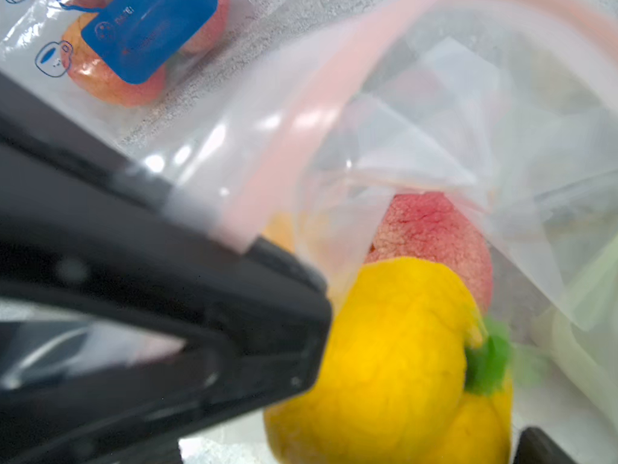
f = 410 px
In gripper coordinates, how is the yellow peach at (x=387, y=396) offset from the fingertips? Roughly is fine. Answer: Right by 0 inches, up by 1 inch, back by 0 inches
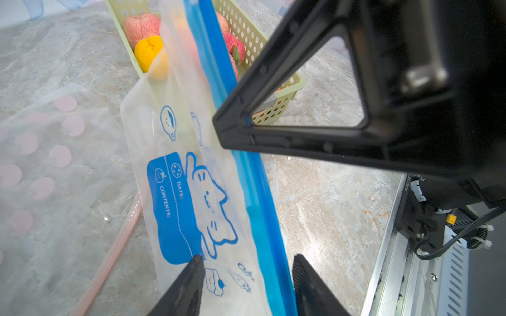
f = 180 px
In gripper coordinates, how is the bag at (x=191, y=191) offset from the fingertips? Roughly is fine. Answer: Left by 2 inches, up by 0 inches, forward by 2 inches
